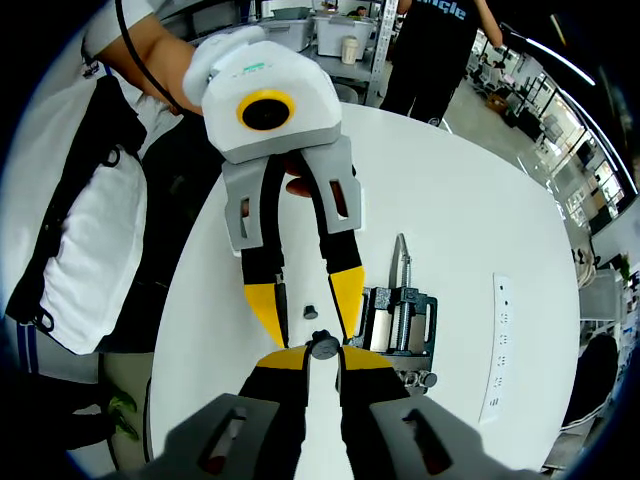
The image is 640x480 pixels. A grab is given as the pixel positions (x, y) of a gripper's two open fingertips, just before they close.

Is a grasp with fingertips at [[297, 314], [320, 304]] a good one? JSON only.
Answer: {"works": true}

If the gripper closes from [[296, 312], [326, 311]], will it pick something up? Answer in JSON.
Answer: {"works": true}

